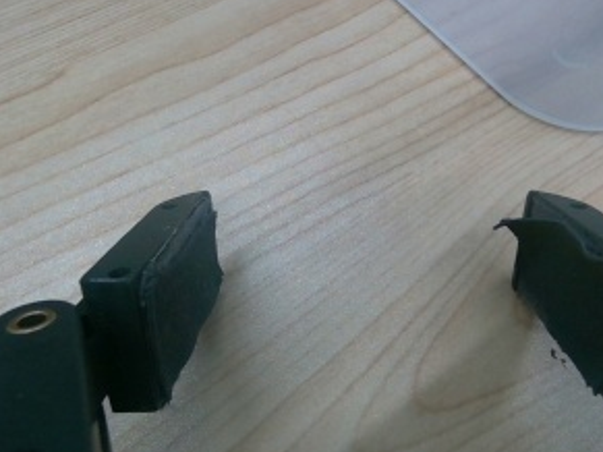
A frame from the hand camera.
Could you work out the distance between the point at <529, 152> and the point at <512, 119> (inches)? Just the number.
0.5
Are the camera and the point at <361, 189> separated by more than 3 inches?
yes
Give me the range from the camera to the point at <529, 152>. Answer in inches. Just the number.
4.7
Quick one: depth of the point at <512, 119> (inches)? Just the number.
4.9
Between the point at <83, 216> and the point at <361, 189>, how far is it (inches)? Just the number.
2.8
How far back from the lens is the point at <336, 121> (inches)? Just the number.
5.0
